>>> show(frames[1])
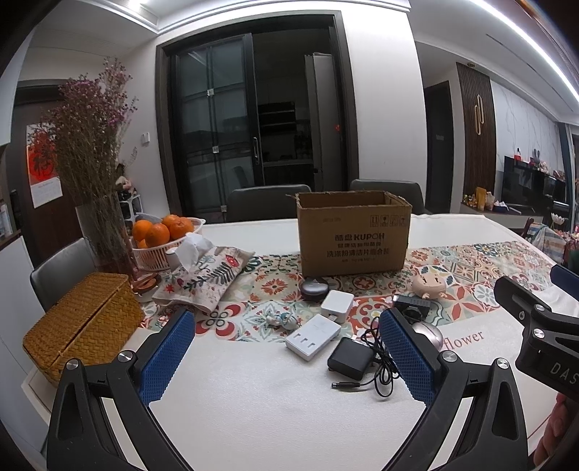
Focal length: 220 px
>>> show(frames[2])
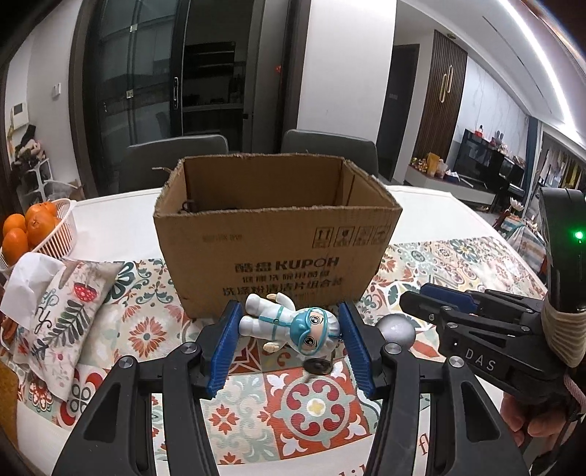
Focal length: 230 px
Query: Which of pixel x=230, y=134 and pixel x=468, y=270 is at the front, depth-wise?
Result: pixel x=468, y=270
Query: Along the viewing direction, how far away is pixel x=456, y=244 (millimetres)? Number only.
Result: 444
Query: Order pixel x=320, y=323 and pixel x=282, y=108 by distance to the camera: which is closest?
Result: pixel x=320, y=323
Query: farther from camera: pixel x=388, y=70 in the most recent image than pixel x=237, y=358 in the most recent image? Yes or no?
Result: yes
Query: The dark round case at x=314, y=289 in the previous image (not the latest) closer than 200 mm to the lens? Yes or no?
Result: no
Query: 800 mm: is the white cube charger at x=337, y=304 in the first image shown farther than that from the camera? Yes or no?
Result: no
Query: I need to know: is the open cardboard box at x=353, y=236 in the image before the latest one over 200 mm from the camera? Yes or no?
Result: yes
